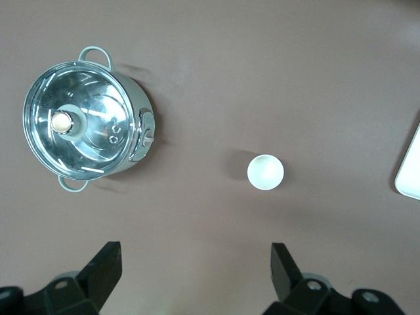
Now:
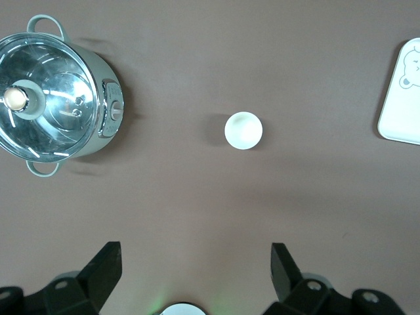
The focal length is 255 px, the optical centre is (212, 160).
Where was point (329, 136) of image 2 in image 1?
[346, 184]
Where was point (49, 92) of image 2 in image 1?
[87, 111]
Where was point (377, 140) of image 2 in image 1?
[392, 194]
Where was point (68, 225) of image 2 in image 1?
[84, 235]
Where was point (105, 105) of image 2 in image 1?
[139, 131]
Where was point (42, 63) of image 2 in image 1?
[85, 84]
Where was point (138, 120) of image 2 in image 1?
[165, 146]
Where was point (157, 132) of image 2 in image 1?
[181, 160]
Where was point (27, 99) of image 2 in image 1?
[72, 123]
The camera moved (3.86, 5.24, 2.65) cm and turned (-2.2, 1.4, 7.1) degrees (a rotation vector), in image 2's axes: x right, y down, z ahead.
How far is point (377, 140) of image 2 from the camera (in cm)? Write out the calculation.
Match in image 1: (392, 194)
Lens distortion: small
Without the rotation = (392, 194) rotated by (2.2, -1.4, -7.1) degrees = (385, 162)
Parallax in y = 162 − 140 = 22 px
Pixels from centre = 162 − 160 = 2 px
Depth = (focal length × move down − pixels from centre × move ahead) / parallax = (255 × 5.24 − 2 × 2.65) / 22 = (1336.2 − 5.3) / 22 = 1330.9 / 22 = 60.5 cm
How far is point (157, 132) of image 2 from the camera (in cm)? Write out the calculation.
Match in image 1: (181, 160)
Lens distortion: small
Without the rotation = (181, 160) rotated by (2.2, -1.4, -7.1) degrees = (174, 154)
Parallax in y = 154 − 132 = 22 px
Pixels from centre = 154 − 160 = -6 px
Depth = (focal length × move down − pixels from centre × move ahead) / parallax = (255 × 5.24 − (-6) × 2.65) / 22 = (1336.2 − (-15.9)) / 22 = 1352.1 / 22 = 61.5 cm
